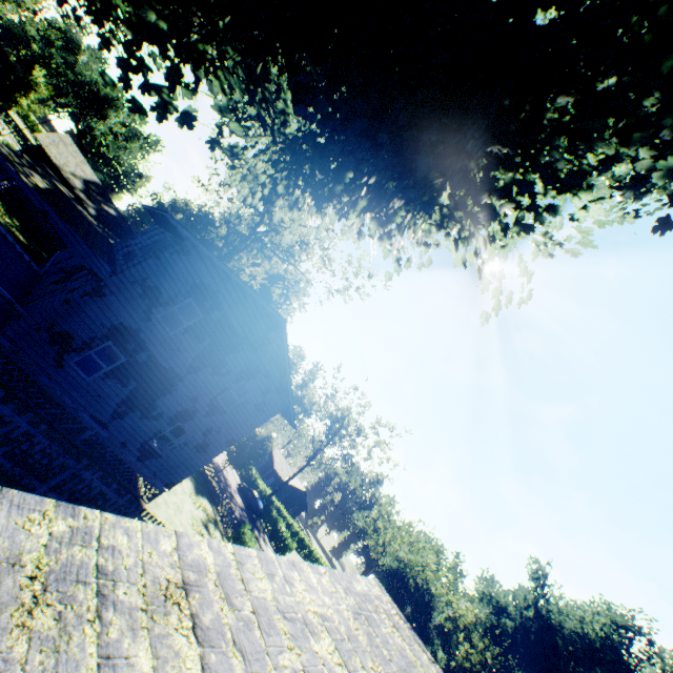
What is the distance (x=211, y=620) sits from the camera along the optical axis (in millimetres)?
2711

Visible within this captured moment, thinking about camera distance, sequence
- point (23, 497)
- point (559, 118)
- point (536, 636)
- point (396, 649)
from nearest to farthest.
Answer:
point (23, 497), point (559, 118), point (396, 649), point (536, 636)

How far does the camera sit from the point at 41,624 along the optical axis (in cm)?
189

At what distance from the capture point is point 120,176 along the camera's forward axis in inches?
2982

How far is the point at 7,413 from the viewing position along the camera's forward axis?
9164 mm

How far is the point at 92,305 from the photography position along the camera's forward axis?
1273cm

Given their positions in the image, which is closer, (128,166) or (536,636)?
(536,636)

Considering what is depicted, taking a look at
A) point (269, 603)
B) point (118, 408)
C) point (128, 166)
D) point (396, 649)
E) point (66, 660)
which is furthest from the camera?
point (128, 166)

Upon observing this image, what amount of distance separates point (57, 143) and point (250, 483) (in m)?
44.6

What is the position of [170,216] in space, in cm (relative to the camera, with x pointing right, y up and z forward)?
(-620, 451, 1260)

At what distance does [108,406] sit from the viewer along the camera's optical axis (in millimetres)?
14219

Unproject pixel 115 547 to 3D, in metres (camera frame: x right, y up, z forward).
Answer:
(-1.74, -1.66, 2.65)

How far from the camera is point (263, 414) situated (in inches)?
733

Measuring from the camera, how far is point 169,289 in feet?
45.9

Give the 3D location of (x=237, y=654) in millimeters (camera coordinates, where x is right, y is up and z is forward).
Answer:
(-773, -2474, 2617)

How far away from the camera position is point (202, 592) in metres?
2.88

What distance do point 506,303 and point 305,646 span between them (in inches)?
432

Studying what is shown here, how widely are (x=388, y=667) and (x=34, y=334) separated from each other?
14.6m

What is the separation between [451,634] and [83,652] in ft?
325

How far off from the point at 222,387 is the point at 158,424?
127 inches

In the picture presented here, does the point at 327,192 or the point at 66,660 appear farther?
the point at 327,192

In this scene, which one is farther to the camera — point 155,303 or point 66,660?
point 155,303

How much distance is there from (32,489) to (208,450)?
779 centimetres
